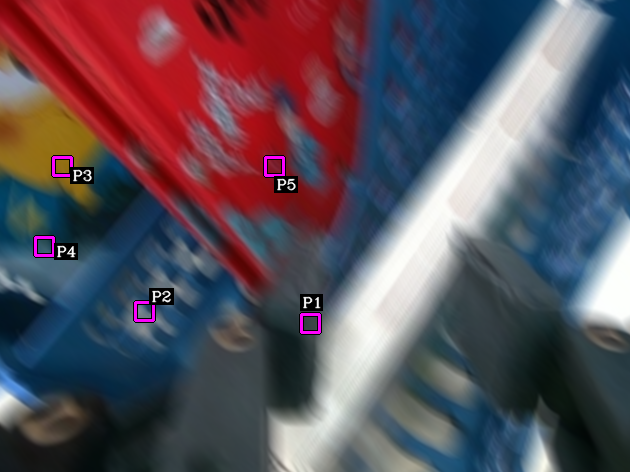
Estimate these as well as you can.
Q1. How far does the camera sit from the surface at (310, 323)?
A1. around 7.5cm

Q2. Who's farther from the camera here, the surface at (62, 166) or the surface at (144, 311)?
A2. the surface at (144, 311)

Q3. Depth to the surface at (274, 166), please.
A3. around 16.4cm

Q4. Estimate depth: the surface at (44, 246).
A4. around 21.2cm

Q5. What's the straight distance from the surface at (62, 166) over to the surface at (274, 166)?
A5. around 10.9cm

